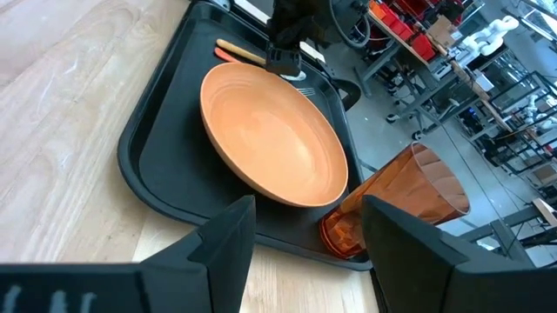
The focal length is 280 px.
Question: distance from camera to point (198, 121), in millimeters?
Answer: Roughly 346 mm from the viewpoint.

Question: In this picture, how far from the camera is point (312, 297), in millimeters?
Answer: 298 mm.

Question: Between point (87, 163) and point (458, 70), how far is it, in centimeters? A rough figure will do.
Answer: About 367 cm.

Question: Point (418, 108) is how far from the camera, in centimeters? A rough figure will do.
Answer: Point (418, 108) sits about 361 cm away.

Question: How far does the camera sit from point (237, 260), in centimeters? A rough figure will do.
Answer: The camera is 8 cm from point (237, 260).

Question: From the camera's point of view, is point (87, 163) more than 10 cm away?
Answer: yes

